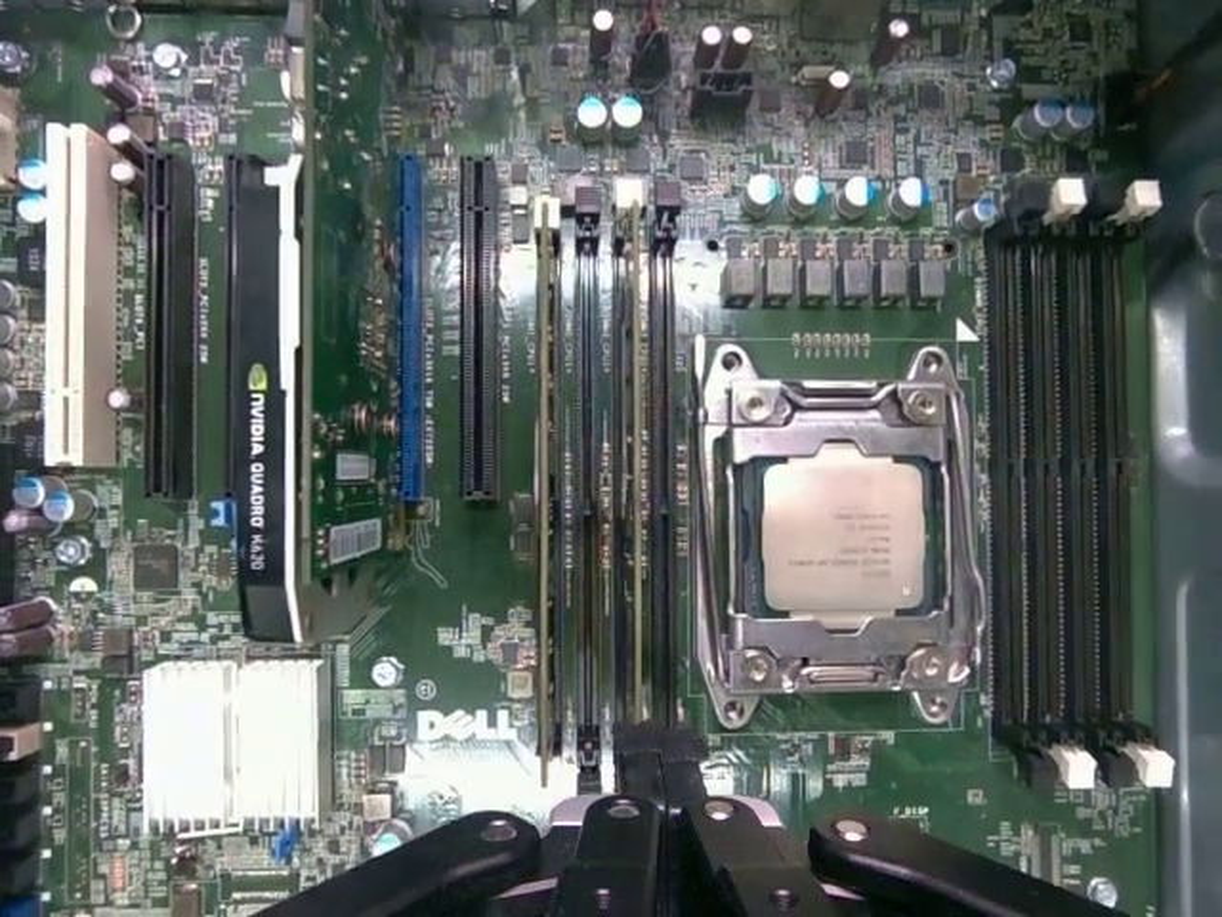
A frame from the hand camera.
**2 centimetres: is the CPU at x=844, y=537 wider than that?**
yes

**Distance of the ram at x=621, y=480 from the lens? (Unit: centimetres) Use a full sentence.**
In camera coordinates, the ram at x=621, y=480 has a depth of 20.3 centimetres.

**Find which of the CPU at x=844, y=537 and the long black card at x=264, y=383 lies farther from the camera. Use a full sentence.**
Of the CPU at x=844, y=537 and the long black card at x=264, y=383, the one sitting further away is the CPU.

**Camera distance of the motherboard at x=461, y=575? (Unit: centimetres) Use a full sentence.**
Relative to the camera, the motherboard at x=461, y=575 sits at a depth of 20.3 centimetres.

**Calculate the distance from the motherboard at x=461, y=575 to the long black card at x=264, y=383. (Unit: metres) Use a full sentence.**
The distance of the motherboard at x=461, y=575 from the long black card at x=264, y=383 is about 0.085 metres.

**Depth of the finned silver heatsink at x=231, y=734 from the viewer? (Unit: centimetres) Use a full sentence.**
The camera is separated from the finned silver heatsink at x=231, y=734 by 19.1 centimetres.

